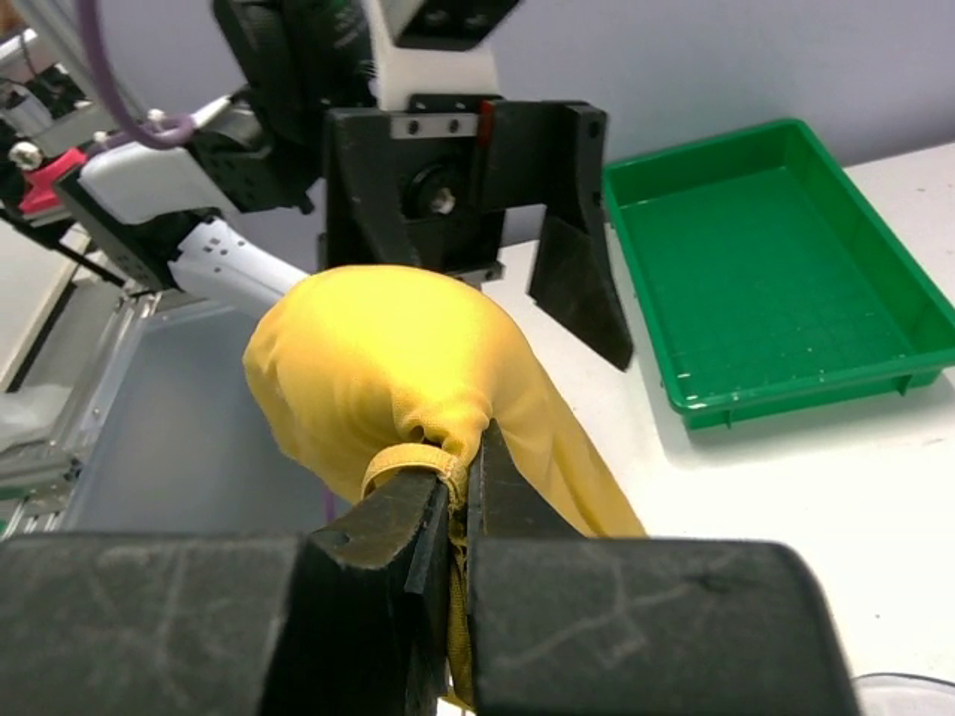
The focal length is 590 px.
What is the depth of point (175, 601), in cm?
3.1
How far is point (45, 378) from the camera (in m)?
2.209
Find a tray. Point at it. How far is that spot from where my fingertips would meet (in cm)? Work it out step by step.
Where the fingertips would meet: pixel (468, 428), depth ≈ 14.9 cm
Tray: pixel (784, 299), depth ≈ 60.9 cm
Ahead = object depth - fingertip depth = 60.9 - 14.9 = 46.0 cm
Right of the fingertips ≈ 31.3 cm
Down from the fingertips ≈ -7.7 cm
Straight-line distance = sqrt(ahead^2 + right^2 + down^2) = sqrt(46.0^2 + 31.3^2 + (-7.7)^2) = 56.2 cm
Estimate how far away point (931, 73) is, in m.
0.672
